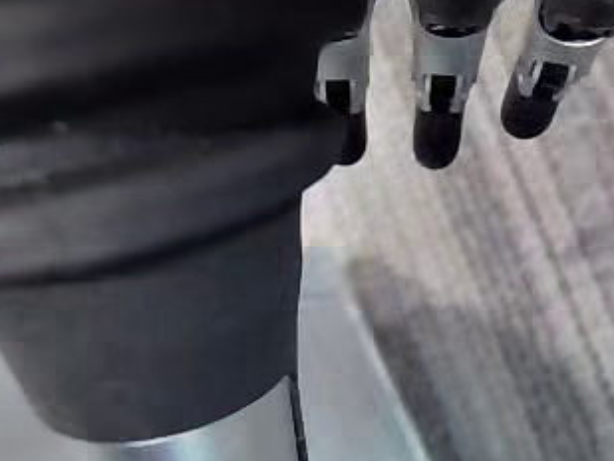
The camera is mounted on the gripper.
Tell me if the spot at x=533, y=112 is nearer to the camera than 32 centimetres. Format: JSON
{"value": true}
